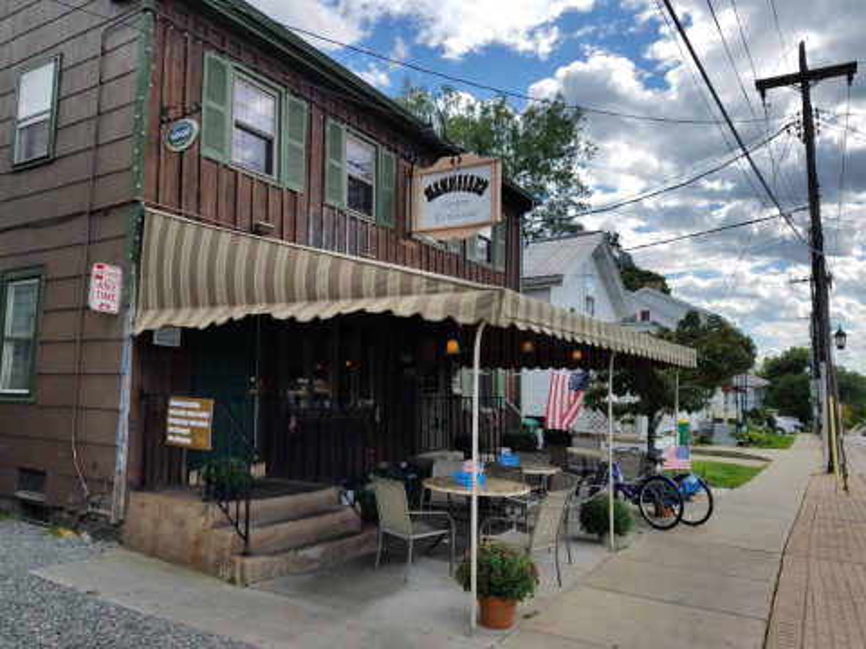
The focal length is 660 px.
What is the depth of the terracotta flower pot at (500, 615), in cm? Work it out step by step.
Opposite edges: (479, 610), (516, 610)
Actual size ≈ 26.7 cm
Size in the image = 516 - 479 = 37 px
Depth = focal length × actual size / size in the image = 660 × 26.7 / 37 = 476.3 cm
